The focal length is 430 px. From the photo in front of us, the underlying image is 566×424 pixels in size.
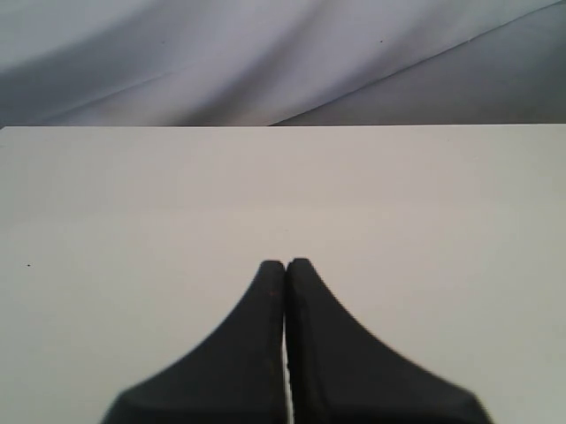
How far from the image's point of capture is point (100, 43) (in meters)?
0.854

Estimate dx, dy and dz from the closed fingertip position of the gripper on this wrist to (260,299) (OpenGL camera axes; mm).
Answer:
(-6, 9, 28)

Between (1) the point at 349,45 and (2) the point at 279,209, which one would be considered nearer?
(2) the point at 279,209

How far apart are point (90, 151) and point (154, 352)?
388 mm

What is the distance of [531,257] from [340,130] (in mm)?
338

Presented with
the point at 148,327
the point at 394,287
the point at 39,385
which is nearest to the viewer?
the point at 39,385

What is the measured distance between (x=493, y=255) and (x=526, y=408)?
15.6cm

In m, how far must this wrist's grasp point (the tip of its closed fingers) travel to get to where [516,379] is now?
0.258

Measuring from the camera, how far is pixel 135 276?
15.63 inches

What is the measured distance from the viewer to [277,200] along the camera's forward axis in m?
0.499

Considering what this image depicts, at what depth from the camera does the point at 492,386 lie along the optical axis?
0.970ft

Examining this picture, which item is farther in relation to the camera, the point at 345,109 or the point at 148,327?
the point at 345,109

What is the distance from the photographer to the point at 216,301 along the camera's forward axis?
36.7cm

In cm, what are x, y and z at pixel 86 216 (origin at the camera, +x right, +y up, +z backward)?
(-21.3, -2.7, -47.9)

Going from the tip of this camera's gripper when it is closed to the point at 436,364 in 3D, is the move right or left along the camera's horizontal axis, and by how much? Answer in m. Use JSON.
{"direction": "right", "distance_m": 0.108}

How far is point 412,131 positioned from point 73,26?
2.161ft

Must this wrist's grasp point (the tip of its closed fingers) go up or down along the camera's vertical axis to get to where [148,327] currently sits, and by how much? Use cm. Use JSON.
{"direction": "down", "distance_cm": 7.5}

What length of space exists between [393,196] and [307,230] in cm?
11.9

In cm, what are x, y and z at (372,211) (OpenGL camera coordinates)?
(10.0, -2.1, -47.6)

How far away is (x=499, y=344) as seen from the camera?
32.5 centimetres

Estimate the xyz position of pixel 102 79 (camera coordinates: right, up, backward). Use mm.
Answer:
(-363, 230, -887)

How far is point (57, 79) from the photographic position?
0.885 m

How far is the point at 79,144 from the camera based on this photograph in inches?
25.33

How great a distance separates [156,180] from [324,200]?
0.212m

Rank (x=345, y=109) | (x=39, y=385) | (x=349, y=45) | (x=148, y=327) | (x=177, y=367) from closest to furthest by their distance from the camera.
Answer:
1. (x=177, y=367)
2. (x=39, y=385)
3. (x=148, y=327)
4. (x=349, y=45)
5. (x=345, y=109)

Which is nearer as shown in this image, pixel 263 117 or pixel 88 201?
pixel 88 201

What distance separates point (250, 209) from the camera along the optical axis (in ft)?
1.589
